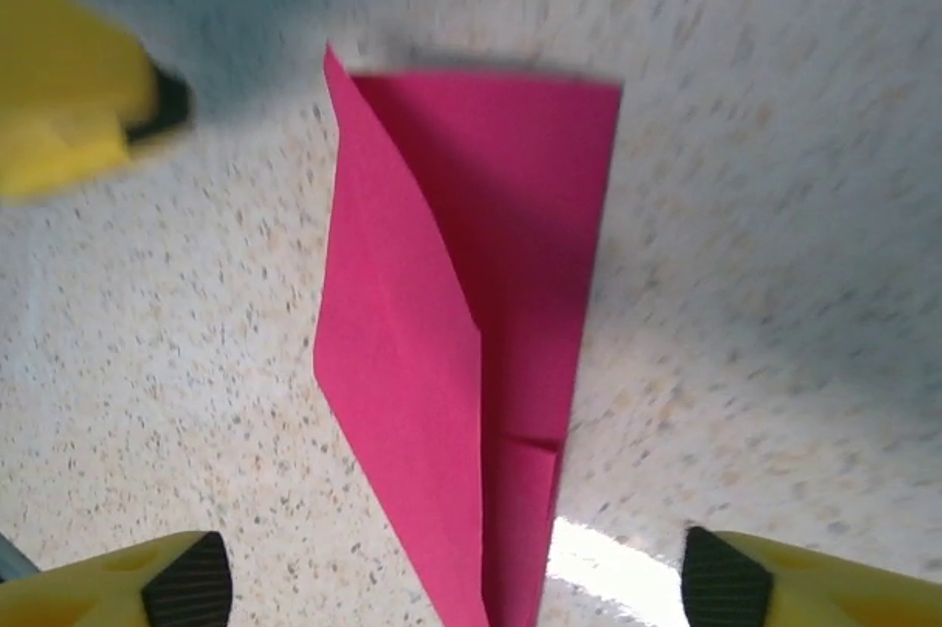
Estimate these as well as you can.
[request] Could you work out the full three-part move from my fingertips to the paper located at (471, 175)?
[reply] 0.5 centimetres to the right, 3.7 centimetres up and 11.0 centimetres forward
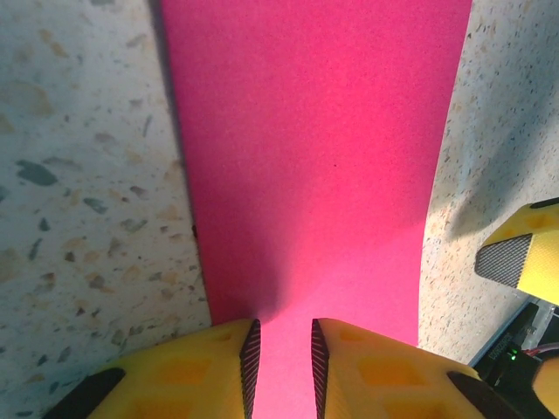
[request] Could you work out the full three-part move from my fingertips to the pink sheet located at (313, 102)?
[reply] 0.6 centimetres to the right, 5.9 centimetres up and 1.2 centimetres forward
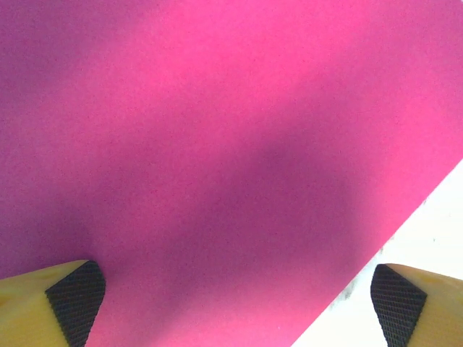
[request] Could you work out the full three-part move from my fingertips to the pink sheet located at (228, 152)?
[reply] 0.3 centimetres to the left, 3.5 centimetres up and 2.2 centimetres forward
